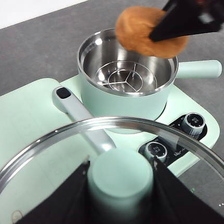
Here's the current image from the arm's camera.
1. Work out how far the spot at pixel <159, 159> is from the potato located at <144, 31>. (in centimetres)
17 centimetres
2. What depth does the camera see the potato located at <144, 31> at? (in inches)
12 inches
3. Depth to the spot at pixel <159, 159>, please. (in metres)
0.33 metres
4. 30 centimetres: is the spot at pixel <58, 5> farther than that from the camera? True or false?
true
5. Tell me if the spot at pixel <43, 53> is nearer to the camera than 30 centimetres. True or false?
false
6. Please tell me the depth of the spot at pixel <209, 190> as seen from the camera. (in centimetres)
38 centimetres
